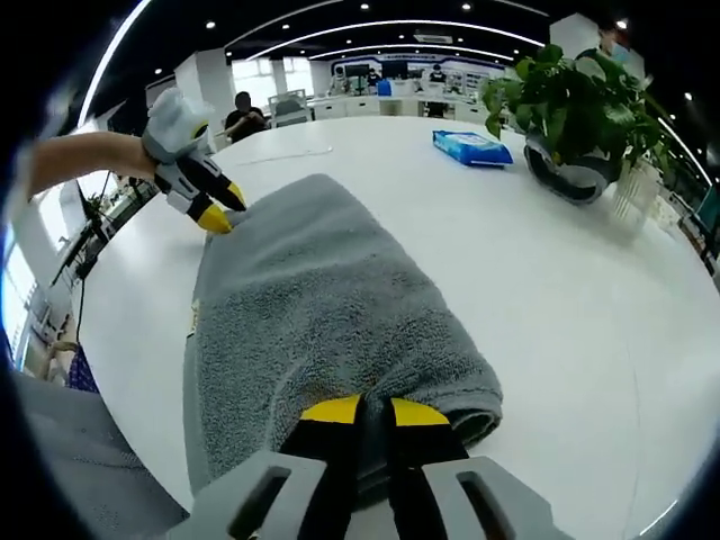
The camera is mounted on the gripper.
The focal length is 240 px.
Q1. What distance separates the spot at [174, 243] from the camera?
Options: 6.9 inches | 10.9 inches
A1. 10.9 inches

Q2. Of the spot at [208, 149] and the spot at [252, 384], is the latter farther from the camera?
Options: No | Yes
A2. No

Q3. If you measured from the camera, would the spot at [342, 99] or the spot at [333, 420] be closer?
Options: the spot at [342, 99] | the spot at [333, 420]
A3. the spot at [333, 420]

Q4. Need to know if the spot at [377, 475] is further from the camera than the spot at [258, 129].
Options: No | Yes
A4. No

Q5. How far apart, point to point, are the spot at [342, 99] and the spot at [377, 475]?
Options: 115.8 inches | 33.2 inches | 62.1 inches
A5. 115.8 inches

